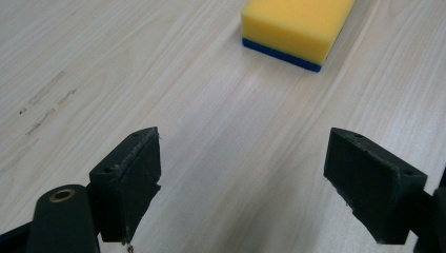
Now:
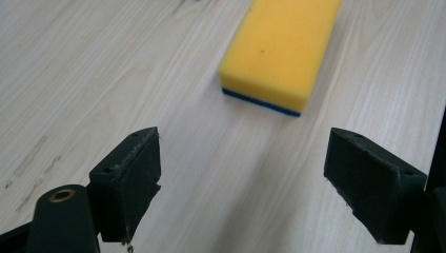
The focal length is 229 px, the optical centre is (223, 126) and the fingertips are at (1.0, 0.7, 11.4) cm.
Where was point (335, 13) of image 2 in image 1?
out of view
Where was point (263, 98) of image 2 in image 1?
[283, 48]
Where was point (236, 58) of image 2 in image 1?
[260, 3]
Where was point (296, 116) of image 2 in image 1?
[315, 71]
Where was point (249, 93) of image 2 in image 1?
[270, 41]
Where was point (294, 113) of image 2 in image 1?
[313, 66]
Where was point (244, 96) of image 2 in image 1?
[264, 47]
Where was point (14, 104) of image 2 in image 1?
[39, 42]
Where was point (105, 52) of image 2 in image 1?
[132, 3]
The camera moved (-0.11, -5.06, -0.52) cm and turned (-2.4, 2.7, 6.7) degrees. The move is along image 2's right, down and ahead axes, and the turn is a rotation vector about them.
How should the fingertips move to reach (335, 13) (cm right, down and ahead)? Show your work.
Match in image 1: out of view, so can't triangulate
Depth by eye ≈ 17.7 cm
Right of the camera ≈ 8.7 cm
Down from the camera ≈ -8.9 cm
Offset = (right, down, depth) − fingertips = (8.7, -8.9, 17.7) − (1.0, 0.7, 11.4) = (7.7, -9.6, 6.3) cm
Between the fingers? no
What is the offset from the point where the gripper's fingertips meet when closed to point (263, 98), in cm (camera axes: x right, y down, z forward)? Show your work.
Match in image 1: (283, 48)
Lens distortion: small
With the camera's turn undone = (283, 48) rotated by (2.4, -2.7, -6.7) degrees = (262, 32)
Parallax in y = 32 − 98 = -66 px
Pixels from centre = 32 − 126 = -94 px
Depth = (focal length × move down − pixels from centre × move ahead) / parallax = (229 × (-5.06) − (-94) × (-0.52)) / (-66) = (-1158.74 − 48.88) / (-66) = -1207.62 / (-66) = 18.3 cm
Right of the camera = (x − centre x) × depth / focal length = (263 − 223) × 18.3 / 229 = 3.2 cm
Down from the camera = (y − centre y) × depth / focal length = (98 − 126) × 18.3 / 229 = -2.2 cm
Offset = (right, down, depth) − fingertips = (3.2, -2.2, 18.3) − (1.0, 0.7, 11.4) = (2.2, -2.9, 6.9) cm
Between the fingers? no
